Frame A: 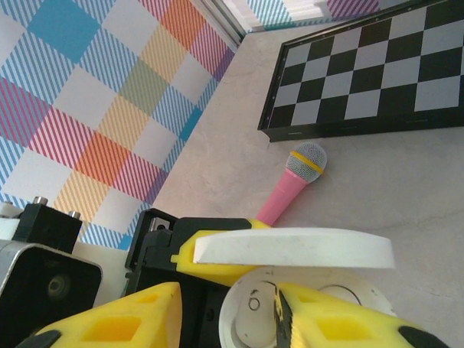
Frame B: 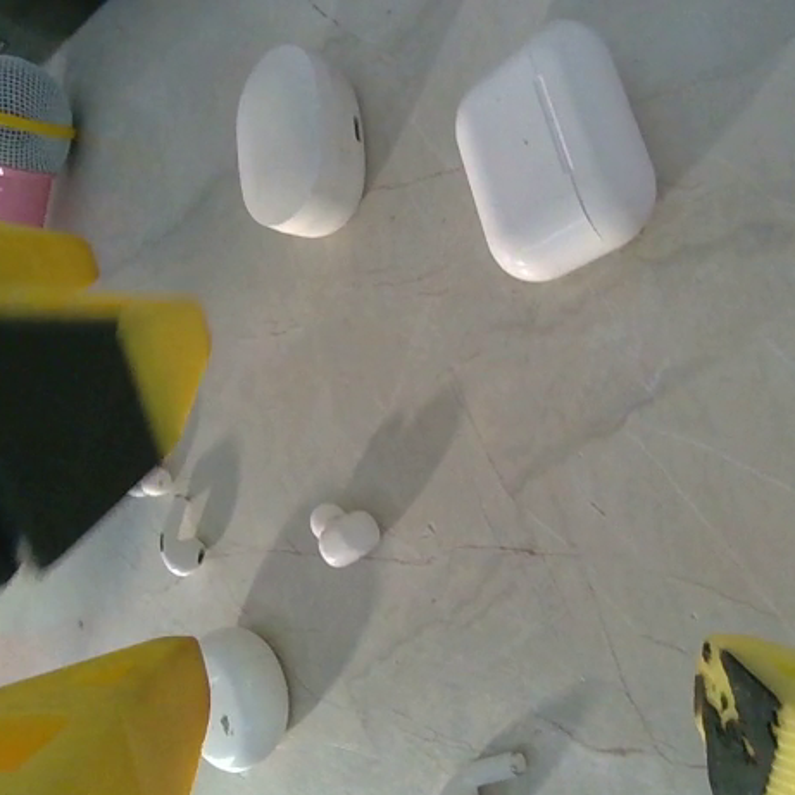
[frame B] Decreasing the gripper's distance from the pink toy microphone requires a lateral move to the left.
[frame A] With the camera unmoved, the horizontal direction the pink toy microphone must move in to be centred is left.
